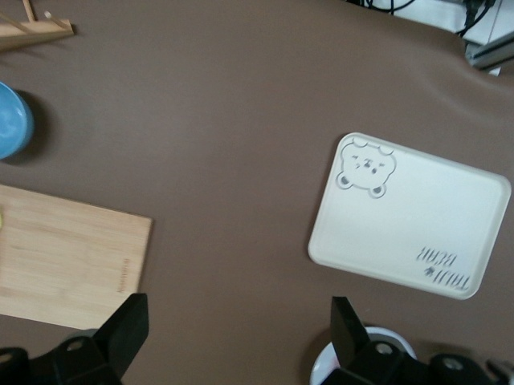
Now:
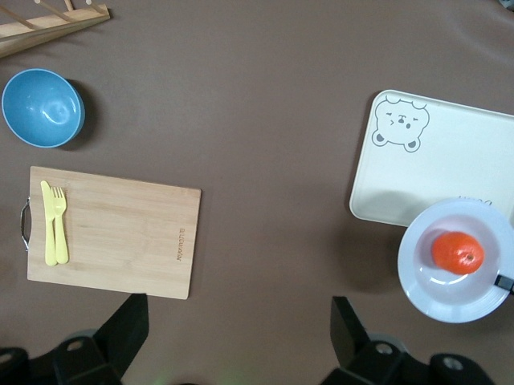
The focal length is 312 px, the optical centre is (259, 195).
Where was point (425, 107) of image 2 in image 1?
[392, 154]
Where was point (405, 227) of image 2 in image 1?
[364, 276]
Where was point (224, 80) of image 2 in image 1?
[187, 108]
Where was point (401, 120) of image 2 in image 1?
[367, 164]
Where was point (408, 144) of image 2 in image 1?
[373, 190]
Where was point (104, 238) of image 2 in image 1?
[39, 263]
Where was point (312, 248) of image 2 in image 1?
[267, 290]
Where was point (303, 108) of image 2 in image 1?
[267, 143]
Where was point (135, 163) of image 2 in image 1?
[84, 184]
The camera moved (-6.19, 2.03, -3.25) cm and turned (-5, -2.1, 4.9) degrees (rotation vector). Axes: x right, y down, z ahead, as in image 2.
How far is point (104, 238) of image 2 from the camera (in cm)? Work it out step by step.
Same point in image 1: (39, 263)
Lens distortion: small
Without the rotation = (39, 263) rotated by (5, 2.1, -4.9) degrees = (64, 251)
Parallax in x = 64 - 104 = -40 px
Pixels from centre = 64 - 259 = -195 px
Depth = (focal length × move right - pixels from centre × move ahead) / parallax = (312 × (-6.19) - (-195) × (-3.25)) / (-40) = (-1931.28 - 633.75) / (-40) = -2565.03 / (-40) = 64.1 cm
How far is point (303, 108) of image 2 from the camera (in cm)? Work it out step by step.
Same point in image 1: (267, 143)
Lens distortion: small
Without the rotation = (267, 143) rotated by (5, 2.1, -4.9) degrees = (273, 113)
Parallax in x = 273 - 303 = -30 px
Pixels from centre = 273 - 259 = 14 px
Depth = (focal length × move right - pixels from centre × move ahead) / parallax = (312 × (-6.19) - 14 × (-3.25)) / (-30) = (-1931.28 - (-45.5)) / (-30) = -1885.78 / (-30) = 62.9 cm
